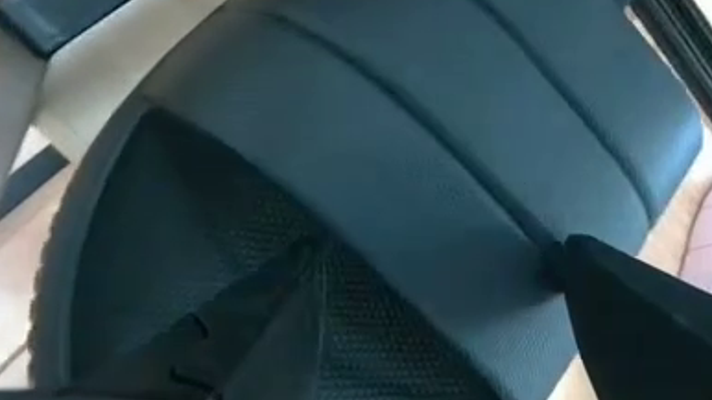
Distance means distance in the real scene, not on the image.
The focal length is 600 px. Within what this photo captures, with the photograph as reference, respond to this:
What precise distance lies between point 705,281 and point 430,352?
14.2cm

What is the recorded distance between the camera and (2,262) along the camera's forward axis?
0.793 feet

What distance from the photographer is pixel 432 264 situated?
3.93 inches

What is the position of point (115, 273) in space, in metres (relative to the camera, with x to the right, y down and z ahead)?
(-0.041, 0.013, 0.109)

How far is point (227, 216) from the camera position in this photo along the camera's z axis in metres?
0.117

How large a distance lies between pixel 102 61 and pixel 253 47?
0.033 m

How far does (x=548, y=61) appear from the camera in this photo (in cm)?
10.5

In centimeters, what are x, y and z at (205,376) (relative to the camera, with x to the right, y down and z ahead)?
(-1.5, 1.8, 6.3)

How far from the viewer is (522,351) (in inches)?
4.19

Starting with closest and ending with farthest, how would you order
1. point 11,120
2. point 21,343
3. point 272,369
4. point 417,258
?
point 272,369, point 417,258, point 11,120, point 21,343

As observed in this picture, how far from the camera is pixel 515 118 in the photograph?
0.103 meters

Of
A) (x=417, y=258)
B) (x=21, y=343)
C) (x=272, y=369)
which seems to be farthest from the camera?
(x=21, y=343)

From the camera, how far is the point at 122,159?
0.106 meters

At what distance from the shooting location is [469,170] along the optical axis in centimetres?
10.2

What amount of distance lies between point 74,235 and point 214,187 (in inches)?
0.97

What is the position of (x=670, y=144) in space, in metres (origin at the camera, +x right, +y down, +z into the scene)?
(0.063, -0.011, 0.116)

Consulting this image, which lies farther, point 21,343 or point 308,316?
point 21,343

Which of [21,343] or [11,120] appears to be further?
[21,343]

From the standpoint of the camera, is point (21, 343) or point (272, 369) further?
point (21, 343)

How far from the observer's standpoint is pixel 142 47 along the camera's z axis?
122 mm

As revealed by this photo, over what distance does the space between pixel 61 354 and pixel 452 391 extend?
7.2cm

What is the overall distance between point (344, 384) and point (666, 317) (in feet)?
0.224

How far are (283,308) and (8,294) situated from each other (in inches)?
8.01
